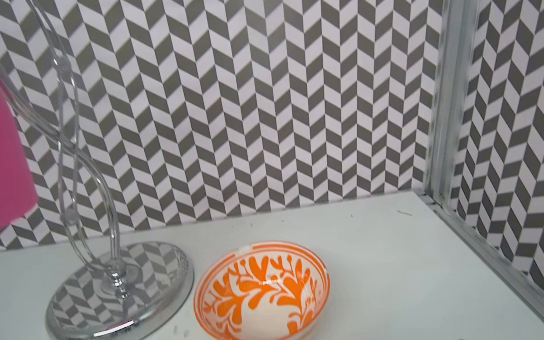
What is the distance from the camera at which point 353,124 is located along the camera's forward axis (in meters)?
0.47

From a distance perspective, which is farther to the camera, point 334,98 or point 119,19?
point 334,98

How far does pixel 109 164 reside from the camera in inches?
17.91

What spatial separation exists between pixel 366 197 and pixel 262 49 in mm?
272

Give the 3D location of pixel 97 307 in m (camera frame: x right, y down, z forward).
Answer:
(-0.173, 0.128, 0.298)

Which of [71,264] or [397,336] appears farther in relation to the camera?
[71,264]

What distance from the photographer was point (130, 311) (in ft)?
0.95

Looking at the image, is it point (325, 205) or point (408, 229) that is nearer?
point (408, 229)

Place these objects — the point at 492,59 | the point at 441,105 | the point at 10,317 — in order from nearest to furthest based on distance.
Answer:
1. the point at 10,317
2. the point at 492,59
3. the point at 441,105

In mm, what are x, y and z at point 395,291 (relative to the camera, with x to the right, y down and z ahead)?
(130, 120, 312)

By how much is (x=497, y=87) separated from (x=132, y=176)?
513mm

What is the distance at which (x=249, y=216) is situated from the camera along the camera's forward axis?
1.544 feet

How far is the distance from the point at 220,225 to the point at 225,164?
0.09 metres

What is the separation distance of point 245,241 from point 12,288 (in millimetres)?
297

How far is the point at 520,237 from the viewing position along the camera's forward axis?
364 millimetres

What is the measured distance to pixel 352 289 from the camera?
0.32m

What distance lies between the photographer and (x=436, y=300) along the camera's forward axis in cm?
29.7

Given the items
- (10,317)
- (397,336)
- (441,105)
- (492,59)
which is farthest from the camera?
(441,105)

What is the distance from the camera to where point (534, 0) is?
32.9cm

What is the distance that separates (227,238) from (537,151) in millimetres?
385

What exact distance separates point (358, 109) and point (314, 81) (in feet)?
0.26

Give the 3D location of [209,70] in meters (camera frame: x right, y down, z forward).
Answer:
(-0.084, -0.126, 0.428)

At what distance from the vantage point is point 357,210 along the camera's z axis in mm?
455
